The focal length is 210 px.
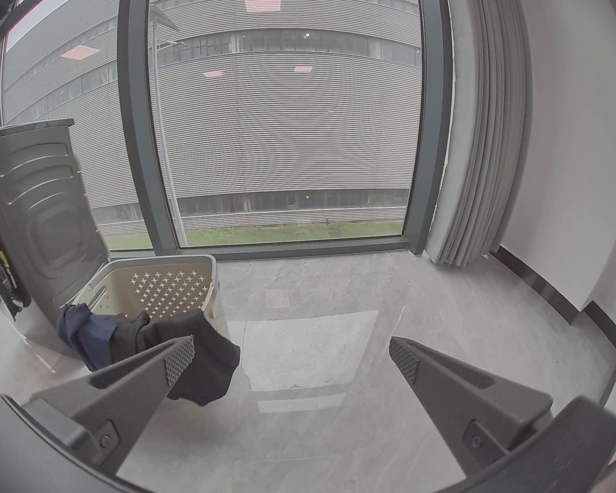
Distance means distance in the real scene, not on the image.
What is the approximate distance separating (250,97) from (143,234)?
38.31 inches

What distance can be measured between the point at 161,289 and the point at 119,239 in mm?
860

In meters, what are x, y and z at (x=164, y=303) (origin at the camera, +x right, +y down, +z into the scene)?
(-0.467, 0.194, 0.588)

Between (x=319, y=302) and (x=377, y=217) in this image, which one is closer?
(x=319, y=302)

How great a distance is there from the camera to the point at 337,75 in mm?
818

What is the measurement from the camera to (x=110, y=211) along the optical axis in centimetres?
90.9

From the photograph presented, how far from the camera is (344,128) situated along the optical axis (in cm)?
95.8

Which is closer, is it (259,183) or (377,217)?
(259,183)

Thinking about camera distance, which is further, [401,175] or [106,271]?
[401,175]

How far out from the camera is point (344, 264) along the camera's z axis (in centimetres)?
114.0

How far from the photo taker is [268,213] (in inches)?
44.14

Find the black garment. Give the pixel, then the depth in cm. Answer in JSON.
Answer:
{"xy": [201, 365], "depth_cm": 35.1}

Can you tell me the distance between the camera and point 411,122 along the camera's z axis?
98.7cm

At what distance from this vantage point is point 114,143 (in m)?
0.74

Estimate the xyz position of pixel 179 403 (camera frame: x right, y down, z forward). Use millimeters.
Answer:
(-362, 472, 467)

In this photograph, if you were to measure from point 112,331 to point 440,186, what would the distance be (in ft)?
4.64

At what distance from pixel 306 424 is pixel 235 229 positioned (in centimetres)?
96.9

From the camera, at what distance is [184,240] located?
3.653 ft
